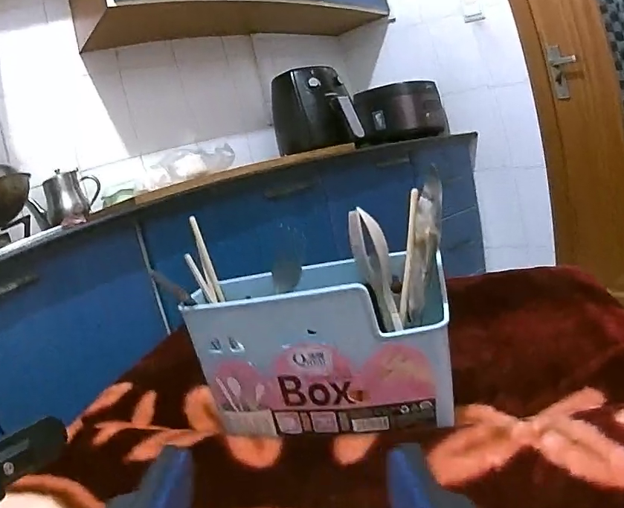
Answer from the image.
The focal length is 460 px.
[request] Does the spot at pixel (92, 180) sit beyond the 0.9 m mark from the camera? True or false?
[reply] True
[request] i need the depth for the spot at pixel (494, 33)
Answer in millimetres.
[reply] About 1360 mm
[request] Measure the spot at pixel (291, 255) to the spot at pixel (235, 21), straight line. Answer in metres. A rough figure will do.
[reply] About 1.29 m
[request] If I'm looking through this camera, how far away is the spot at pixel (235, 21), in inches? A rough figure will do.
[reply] About 53 in
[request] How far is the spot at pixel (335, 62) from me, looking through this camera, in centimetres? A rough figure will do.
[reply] About 182 cm
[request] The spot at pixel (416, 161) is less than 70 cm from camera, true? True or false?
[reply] False
